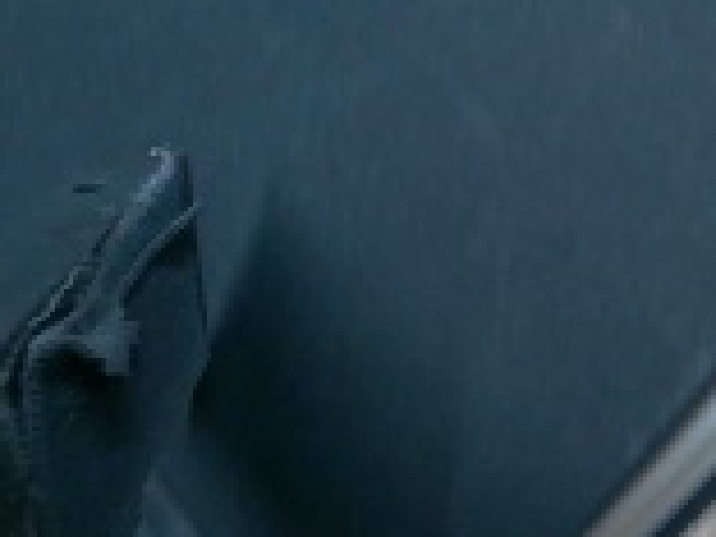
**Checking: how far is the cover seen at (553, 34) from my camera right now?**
I'd say 8.6 cm.

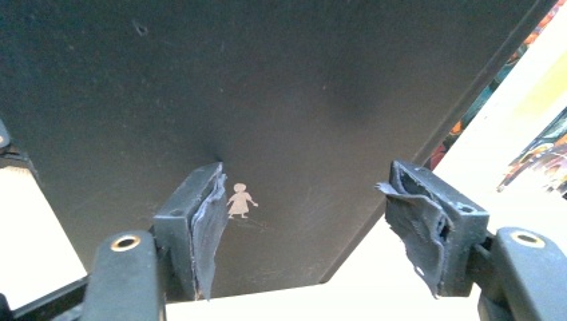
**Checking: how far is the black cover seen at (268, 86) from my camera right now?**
I'd say 10.7 cm.

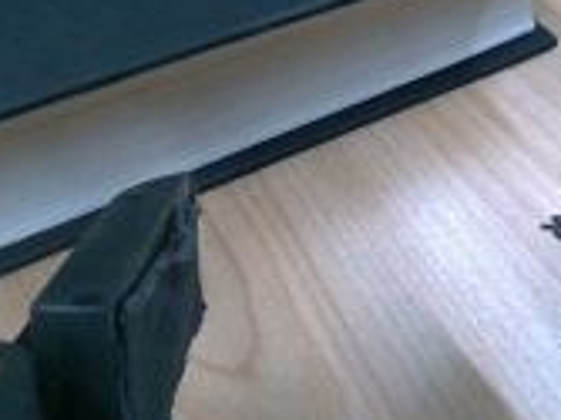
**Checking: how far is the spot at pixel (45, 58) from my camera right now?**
I'd say 10.5 cm.

